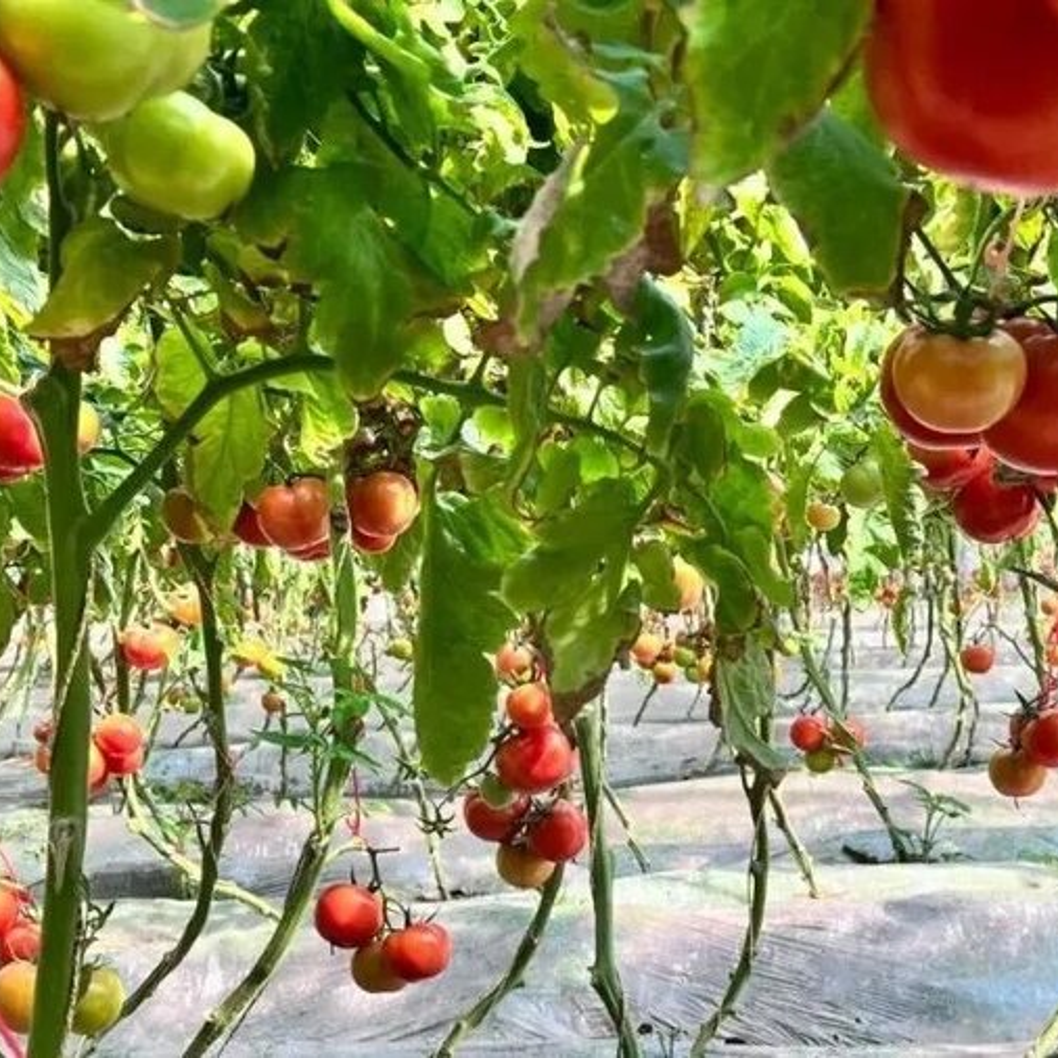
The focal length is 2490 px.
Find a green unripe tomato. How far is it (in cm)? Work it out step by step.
Location: (178, 157)
Edge pixels: (97, 132), (251, 180)
Size in the image = √((251 − 97)² + (180 − 132)²) = 161 px
Actual size ≈ 6.2 cm
Depth = focal length × actual size / size in the image = 2490 × 6.2 / 161 = 95.9 cm
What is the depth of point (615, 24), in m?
0.95
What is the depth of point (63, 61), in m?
0.80
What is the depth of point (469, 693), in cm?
125.4
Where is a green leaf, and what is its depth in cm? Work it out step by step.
Location: (461, 626)
Edge pixels: (446, 780), (471, 498)
Size in the image = √((471 − 446)² + (780 − 498)²) = 283 px
Actual size ≈ 14.6 cm
Depth = focal length × actual size / size in the image = 2490 × 14.6 / 283 = 128.5 cm
